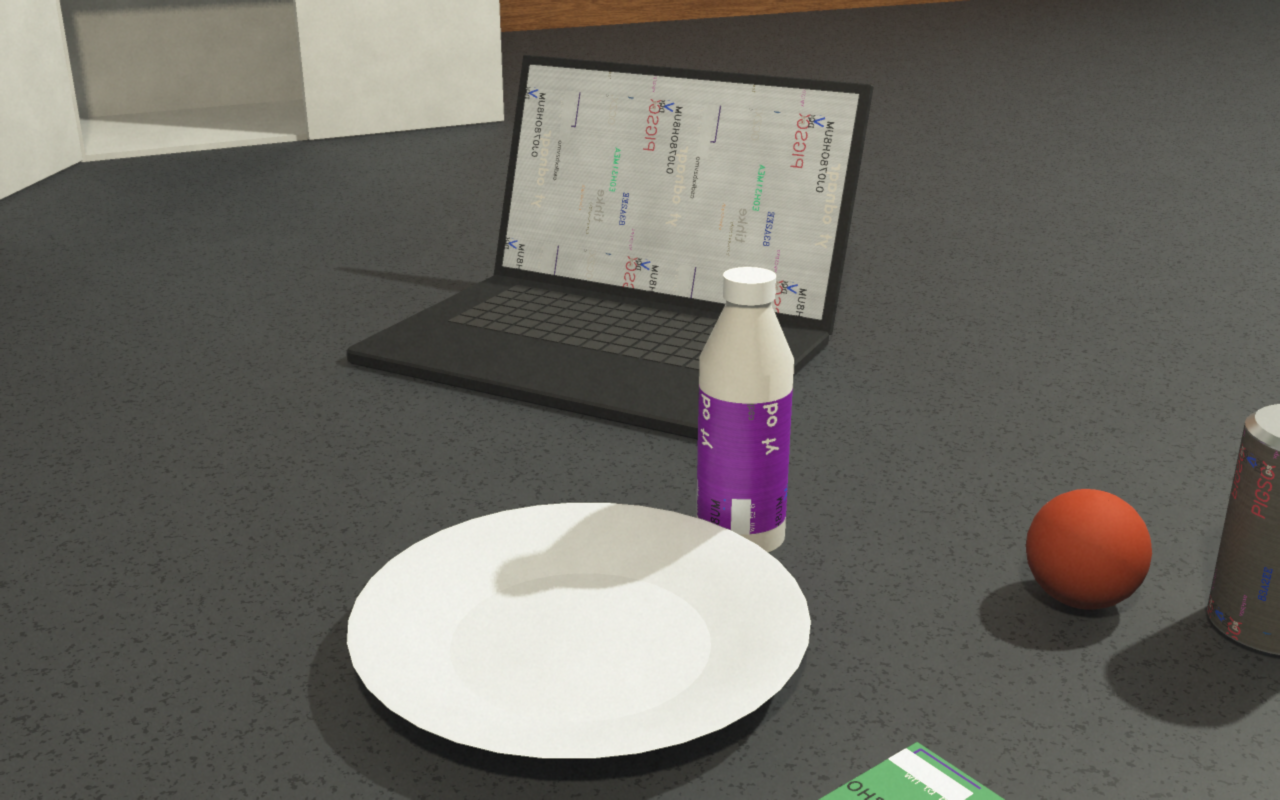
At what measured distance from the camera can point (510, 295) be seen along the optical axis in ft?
3.906

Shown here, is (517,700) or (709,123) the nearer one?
(517,700)

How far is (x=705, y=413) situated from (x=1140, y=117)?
1514 mm

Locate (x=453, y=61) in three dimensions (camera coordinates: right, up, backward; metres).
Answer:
(-0.272, 0.494, -1.901)

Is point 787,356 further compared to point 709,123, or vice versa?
point 709,123

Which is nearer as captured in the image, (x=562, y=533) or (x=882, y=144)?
(x=562, y=533)

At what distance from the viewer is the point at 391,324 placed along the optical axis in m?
1.158

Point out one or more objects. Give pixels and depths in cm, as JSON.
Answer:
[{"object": "ball", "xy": [1088, 549], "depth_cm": 69.7}, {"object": "laptop", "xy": [644, 236], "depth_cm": 117.9}]

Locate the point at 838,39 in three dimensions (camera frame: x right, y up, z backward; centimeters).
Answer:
(42.3, 76.8, -277.5)

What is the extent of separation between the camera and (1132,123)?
6.460ft

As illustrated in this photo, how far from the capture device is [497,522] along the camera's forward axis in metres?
0.781

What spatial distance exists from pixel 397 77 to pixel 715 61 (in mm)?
824

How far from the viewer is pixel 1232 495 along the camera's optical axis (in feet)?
2.265

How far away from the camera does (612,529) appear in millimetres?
783

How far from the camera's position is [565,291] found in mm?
1204

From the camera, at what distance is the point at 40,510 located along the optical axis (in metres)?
0.838

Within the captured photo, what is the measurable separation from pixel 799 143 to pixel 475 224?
1.542 feet

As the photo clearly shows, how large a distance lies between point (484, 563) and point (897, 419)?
1.192 ft
